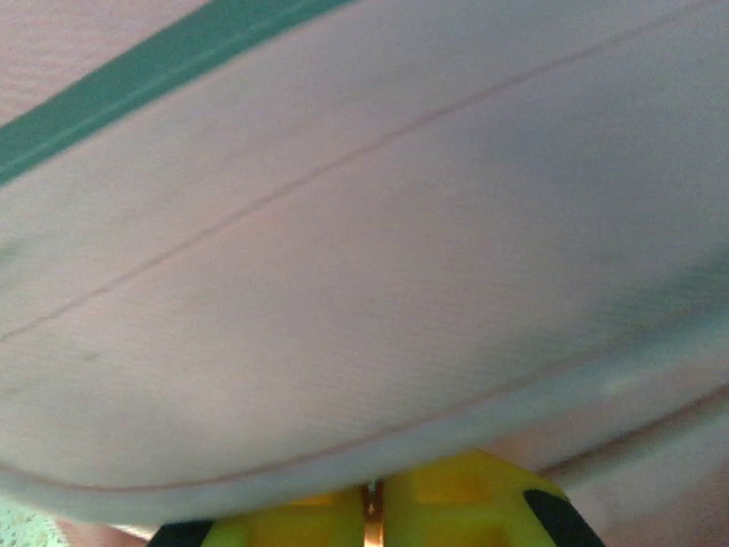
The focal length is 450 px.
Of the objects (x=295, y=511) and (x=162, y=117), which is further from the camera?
(x=162, y=117)

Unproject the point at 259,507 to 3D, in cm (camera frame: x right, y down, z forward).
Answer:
(-1.4, 3.1, 6.0)

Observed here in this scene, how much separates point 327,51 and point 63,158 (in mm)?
54

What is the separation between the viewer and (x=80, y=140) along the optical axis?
83 mm

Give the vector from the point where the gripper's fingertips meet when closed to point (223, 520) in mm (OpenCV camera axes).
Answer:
(-20, -3, -36)

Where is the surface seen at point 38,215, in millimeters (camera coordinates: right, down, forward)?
(-62, -12, 83)

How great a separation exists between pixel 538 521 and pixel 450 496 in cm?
1.6

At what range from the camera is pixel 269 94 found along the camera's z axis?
0.269 ft

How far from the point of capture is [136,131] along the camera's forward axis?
8.3 cm

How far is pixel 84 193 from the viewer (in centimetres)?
8.3

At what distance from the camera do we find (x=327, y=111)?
0.082 metres

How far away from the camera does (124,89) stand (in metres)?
0.084

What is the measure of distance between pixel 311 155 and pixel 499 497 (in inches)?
2.49

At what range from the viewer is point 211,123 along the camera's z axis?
0.270 feet

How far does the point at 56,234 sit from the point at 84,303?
0.048 ft

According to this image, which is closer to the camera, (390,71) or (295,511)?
(295,511)

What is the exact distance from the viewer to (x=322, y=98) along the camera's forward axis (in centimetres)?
8.2

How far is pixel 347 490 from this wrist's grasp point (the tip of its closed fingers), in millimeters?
29

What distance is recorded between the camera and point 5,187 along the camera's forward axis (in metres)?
0.084

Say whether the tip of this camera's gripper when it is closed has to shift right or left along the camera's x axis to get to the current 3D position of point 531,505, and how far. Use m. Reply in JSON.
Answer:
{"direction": "right", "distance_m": 0.021}

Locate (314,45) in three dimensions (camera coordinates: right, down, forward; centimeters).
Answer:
(-1.0, -4.3, 8.2)

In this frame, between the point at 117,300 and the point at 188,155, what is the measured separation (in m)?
0.030
